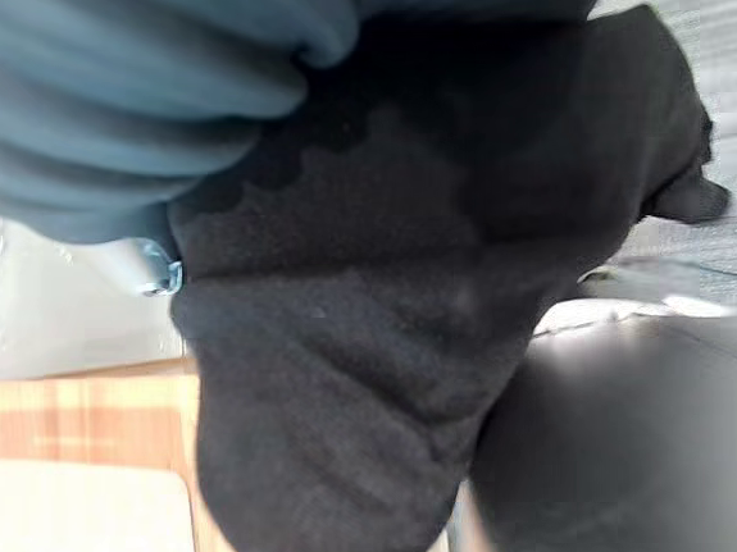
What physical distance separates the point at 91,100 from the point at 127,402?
327 mm

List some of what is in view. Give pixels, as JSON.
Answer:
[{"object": "black cloth", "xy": [409, 288]}]

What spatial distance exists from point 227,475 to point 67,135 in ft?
0.216

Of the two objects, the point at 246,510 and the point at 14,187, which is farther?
the point at 246,510

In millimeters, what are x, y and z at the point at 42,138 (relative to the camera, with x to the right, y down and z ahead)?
(-43, -18, 51)

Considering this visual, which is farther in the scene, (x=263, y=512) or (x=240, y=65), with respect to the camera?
(x=263, y=512)

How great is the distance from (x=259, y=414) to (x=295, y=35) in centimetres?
6.3

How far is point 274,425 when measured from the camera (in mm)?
72

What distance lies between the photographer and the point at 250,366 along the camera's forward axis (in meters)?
0.072

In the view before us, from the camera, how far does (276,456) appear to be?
7.3 centimetres

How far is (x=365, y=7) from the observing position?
6.9 cm

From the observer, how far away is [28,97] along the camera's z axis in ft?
0.155

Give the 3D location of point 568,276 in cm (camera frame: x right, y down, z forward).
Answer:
(4.2, 0.0, 8.2)

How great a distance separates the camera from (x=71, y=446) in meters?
0.325

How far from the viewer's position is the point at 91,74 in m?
0.047

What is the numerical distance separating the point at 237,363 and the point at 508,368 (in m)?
0.056

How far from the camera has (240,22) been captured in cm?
4.9

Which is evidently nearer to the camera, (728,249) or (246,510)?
(246,510)
